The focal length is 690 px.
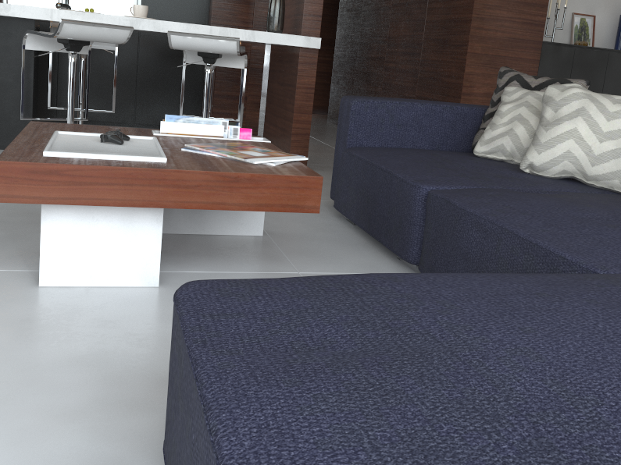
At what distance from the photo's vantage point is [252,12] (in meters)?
5.00

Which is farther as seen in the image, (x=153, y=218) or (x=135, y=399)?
(x=153, y=218)

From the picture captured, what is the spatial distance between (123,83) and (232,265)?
3.33 metres

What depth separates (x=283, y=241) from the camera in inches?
96.3

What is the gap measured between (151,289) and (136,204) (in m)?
0.27

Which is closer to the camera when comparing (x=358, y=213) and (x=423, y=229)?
(x=423, y=229)

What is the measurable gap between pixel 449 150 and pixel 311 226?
780 millimetres

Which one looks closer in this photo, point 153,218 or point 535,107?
point 153,218

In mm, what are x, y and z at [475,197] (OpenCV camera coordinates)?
(469, -100, 1967)

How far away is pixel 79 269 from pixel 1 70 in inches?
88.2

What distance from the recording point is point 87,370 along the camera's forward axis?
1373mm

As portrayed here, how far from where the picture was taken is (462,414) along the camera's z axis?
0.70 meters

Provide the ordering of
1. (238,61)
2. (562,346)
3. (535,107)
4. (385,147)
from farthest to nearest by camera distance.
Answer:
(238,61) → (385,147) → (535,107) → (562,346)

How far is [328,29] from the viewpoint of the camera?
7.84 meters

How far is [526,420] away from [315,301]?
39 cm

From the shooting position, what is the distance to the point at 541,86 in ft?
9.36

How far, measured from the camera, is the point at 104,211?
177 centimetres

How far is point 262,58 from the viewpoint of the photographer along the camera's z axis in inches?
201

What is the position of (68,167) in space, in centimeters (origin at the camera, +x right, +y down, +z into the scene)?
(-58, -16, 163)

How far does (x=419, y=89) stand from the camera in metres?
5.15

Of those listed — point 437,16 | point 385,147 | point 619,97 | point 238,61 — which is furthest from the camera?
point 437,16

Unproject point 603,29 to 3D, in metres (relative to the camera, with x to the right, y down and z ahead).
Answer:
(2.25, -1.56, 5.21)

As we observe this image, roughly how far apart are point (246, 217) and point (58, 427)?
1.35 metres
